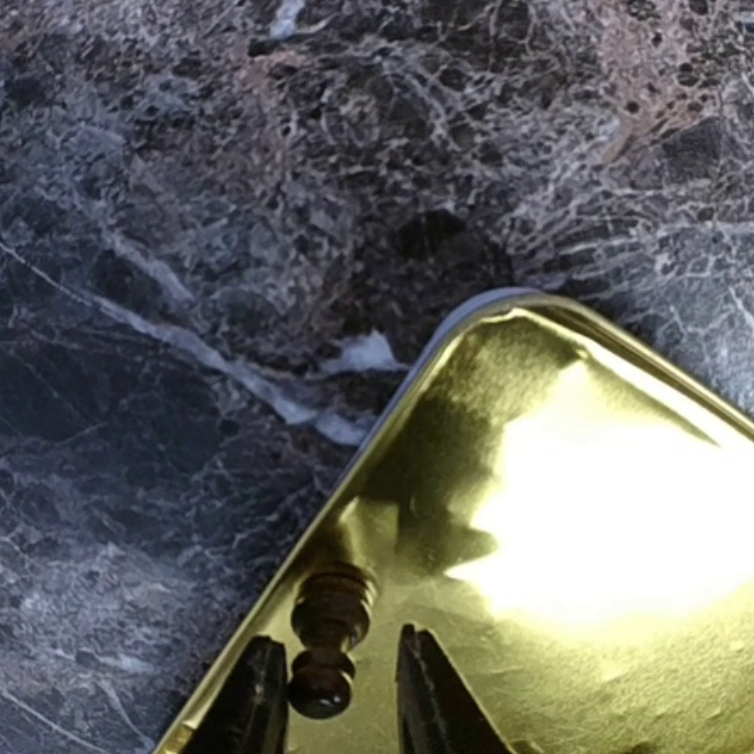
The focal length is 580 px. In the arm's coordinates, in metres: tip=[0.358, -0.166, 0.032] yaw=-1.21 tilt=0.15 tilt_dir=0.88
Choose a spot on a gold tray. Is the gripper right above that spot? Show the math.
Gold tray: pixel (634, 574)
Spot straight below the gripper: (344, 657)
Error right in the image ≈ 0.057 m
Error up in the image ≈ 0.005 m
Image right, in the arm's axes = (cos(yaw), sin(yaw)) = (cos(-1.21), sin(-1.21)) = (0.353, -0.936)
Image up, in the arm's axes = (-sin(yaw), cos(yaw)) = (0.936, 0.353)
Move = error right × image right + error up × image up = 0.057 × (0.353, -0.936) + 0.005 × (0.936, 0.353) = (0.025, -0.052) m
Goal = tip + move = (0.358, -0.166) + (0.025, -0.052) = (0.383, -0.218) m
Length of the move = √(0.025² + (-0.052)²) = 0.058 m
Lined up (within 0.02 m)? 0.058 ≥ 0.02, so no
